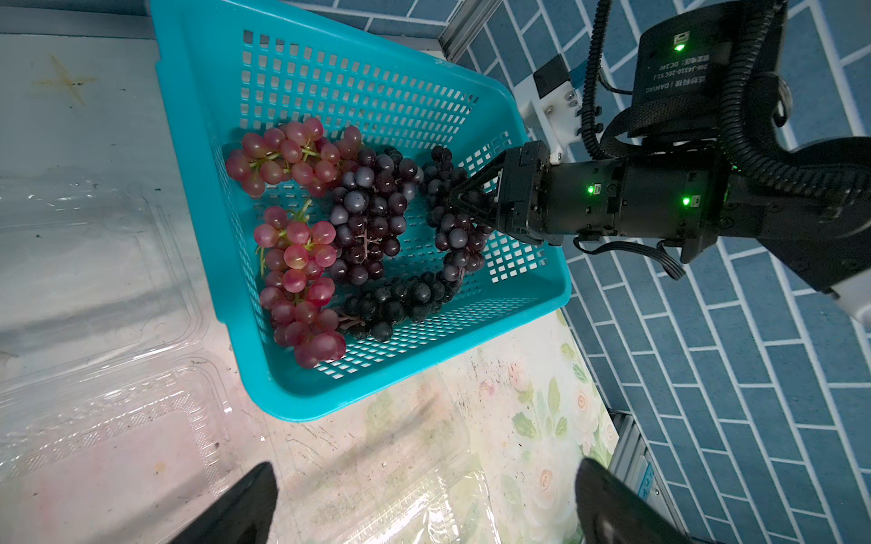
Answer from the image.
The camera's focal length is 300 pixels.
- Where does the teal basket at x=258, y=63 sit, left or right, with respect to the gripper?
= left
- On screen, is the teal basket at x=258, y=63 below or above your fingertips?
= above
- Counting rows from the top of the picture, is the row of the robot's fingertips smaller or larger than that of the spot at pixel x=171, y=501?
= smaller
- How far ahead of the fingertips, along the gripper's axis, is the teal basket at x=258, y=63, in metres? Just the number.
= 0.21
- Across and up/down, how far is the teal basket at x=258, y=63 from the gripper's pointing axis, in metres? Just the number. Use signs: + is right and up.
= [-0.13, 0.13]
